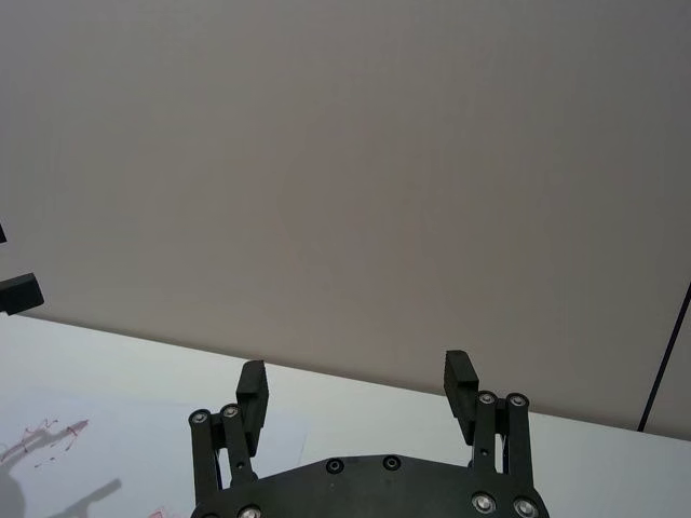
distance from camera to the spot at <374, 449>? 367 mm
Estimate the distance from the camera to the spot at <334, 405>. 414 mm
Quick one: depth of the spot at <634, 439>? 381 mm
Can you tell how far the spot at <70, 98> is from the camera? 412 mm
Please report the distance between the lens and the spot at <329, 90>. 351 mm
